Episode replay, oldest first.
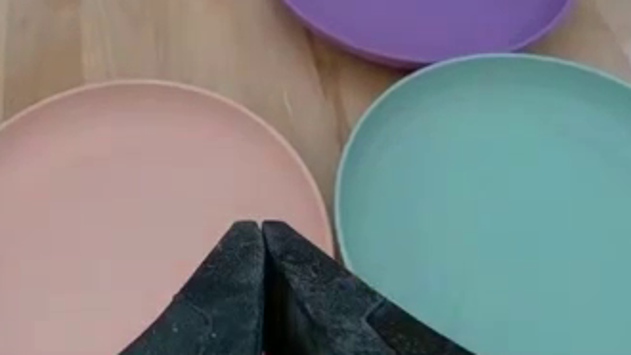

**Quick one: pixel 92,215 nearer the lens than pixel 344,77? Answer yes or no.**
Yes.

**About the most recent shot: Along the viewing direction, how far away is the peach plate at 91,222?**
The camera is 30.9 cm from the peach plate at 91,222.

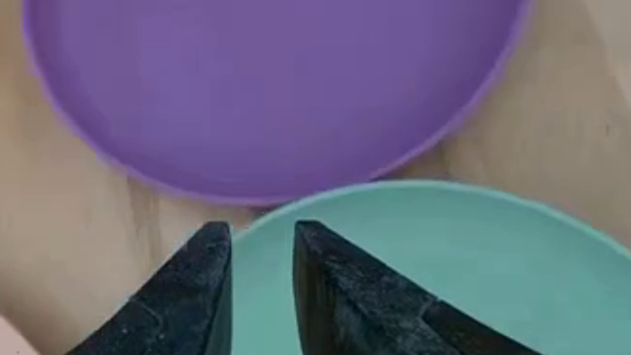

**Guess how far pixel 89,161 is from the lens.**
About 24.4 cm.

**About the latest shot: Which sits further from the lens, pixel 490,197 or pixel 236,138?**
Pixel 236,138 is more distant.

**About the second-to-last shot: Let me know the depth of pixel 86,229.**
Pixel 86,229 sits about 30.7 cm away.

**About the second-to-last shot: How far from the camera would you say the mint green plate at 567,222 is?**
34.2 cm.

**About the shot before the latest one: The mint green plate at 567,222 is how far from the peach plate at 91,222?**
Looks like 24.4 cm.

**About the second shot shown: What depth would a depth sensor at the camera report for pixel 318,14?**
Around 24.8 cm.

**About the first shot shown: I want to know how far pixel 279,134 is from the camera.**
That's 31.7 cm.

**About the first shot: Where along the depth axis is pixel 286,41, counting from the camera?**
Roughly 38.4 cm.

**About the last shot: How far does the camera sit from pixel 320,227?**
Maybe 10.5 cm.

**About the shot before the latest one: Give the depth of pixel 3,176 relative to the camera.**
Approximately 30.8 cm.

